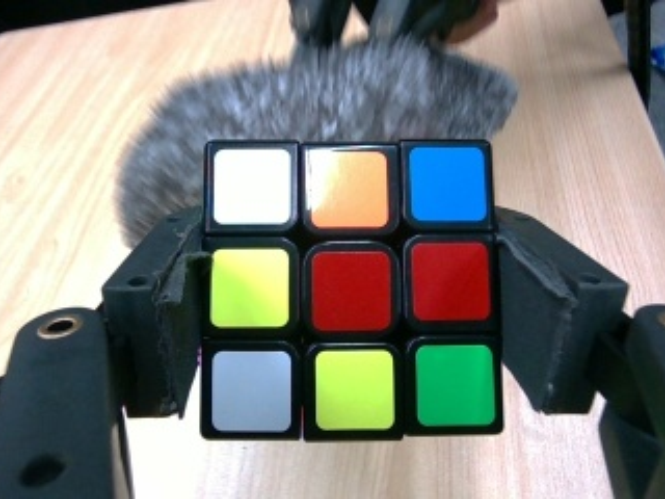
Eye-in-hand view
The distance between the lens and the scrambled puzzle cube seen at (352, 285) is 0.09 m.
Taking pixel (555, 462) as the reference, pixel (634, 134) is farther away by 0.08 m.
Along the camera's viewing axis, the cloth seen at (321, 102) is 0.13 m out.
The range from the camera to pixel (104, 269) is 0.26 m.
